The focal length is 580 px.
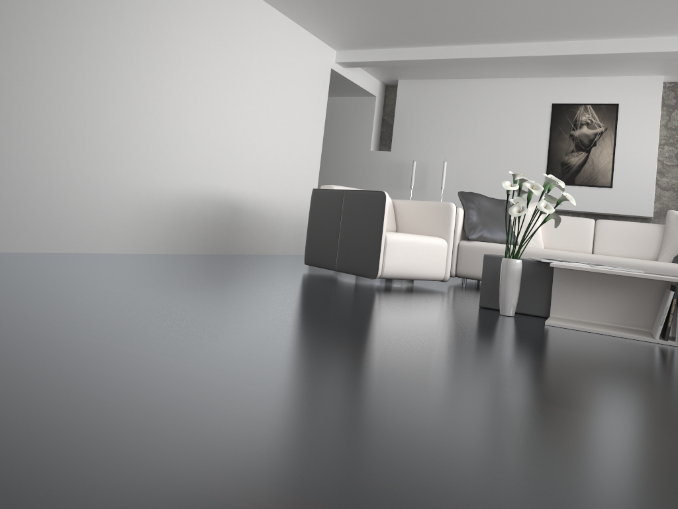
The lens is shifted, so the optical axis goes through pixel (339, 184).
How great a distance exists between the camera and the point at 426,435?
45.1 inches

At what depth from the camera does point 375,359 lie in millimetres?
1764

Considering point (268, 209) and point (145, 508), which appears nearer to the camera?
point (145, 508)

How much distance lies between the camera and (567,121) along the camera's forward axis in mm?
7099

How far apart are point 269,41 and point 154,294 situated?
3846 mm

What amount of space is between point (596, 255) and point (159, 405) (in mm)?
4213

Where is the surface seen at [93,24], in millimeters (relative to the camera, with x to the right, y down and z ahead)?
(-1689, -1098, 4015)

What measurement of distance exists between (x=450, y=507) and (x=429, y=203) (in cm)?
383

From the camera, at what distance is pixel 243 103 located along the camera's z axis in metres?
5.58

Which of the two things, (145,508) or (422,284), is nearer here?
(145,508)

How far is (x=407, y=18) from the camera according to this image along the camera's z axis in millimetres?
5786

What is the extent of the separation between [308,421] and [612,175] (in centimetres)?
655

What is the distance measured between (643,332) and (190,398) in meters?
2.61

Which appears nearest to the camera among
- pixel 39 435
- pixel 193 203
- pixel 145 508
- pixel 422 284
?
pixel 145 508

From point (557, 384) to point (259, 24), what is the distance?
4.76 m

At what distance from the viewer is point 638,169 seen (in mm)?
6697

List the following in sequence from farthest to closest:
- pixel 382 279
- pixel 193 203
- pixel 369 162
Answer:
pixel 369 162, pixel 193 203, pixel 382 279

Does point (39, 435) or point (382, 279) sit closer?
point (39, 435)

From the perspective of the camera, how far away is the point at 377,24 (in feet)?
19.8

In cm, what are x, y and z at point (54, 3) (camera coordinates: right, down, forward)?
(-182, -116, 374)

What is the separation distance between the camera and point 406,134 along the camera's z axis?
26.4 feet

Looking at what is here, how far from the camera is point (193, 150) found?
16.4ft

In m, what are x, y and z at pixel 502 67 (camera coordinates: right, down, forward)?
(1.99, -1.41, 7.08)
